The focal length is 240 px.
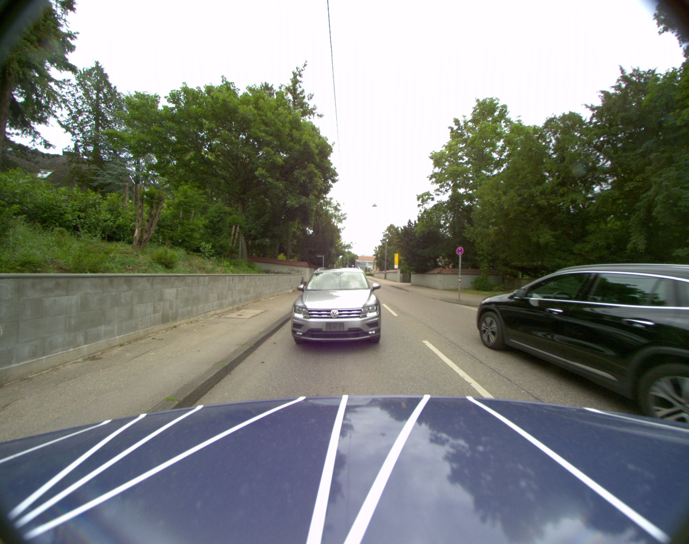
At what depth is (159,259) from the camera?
22.9ft

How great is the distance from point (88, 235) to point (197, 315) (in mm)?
4349

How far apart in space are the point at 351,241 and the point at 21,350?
36.2 meters

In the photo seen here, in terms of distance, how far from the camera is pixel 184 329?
5.87m

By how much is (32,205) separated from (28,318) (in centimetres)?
532

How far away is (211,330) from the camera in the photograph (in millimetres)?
6106

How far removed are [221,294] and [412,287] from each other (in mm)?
21152

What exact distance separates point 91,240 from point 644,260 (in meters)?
20.5

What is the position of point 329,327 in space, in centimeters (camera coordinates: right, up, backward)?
(-30, -94, -433)

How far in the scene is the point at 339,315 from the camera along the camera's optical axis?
4407mm

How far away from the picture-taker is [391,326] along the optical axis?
7.20 metres

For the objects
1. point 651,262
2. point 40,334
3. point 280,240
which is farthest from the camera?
point 280,240

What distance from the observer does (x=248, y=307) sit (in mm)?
9624

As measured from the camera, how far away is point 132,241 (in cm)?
813

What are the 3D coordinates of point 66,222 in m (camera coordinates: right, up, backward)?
(-7.23, 1.36, -6.26)

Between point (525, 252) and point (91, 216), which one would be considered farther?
point (525, 252)

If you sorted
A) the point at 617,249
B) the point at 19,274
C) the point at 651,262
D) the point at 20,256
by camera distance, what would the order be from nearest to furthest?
1. the point at 19,274
2. the point at 20,256
3. the point at 651,262
4. the point at 617,249

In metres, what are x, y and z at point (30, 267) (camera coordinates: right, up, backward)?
(-5.56, 0.13, -4.26)

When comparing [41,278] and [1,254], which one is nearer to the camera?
[41,278]

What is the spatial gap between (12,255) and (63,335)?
111 inches

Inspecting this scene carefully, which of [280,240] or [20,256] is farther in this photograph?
[280,240]

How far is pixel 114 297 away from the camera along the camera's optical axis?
4.08 meters

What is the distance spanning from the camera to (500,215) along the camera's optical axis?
12374 mm
